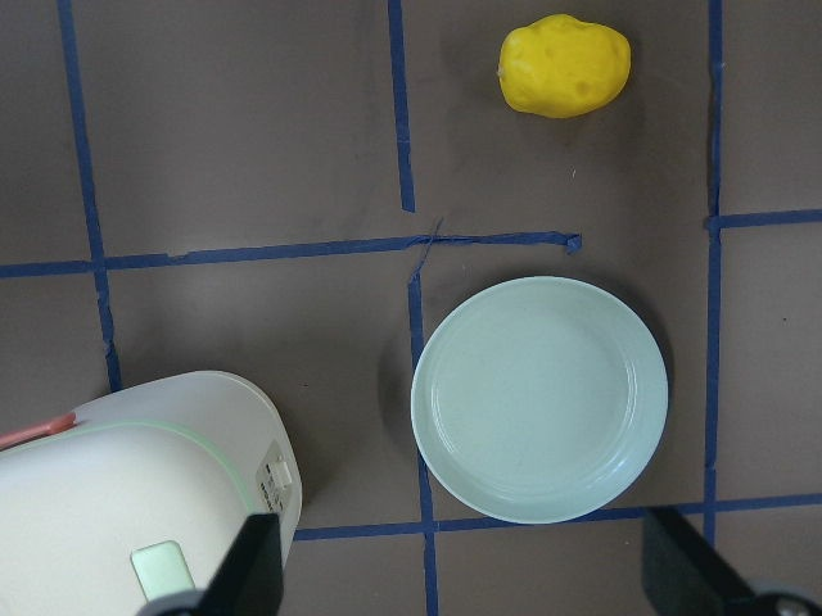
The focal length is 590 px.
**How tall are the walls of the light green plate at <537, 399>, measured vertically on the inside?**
0.6 inches

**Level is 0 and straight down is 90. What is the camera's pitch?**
80°

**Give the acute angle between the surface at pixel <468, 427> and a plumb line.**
83°

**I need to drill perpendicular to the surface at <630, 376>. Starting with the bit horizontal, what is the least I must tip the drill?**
73°

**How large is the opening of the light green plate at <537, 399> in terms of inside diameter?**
7.4 inches

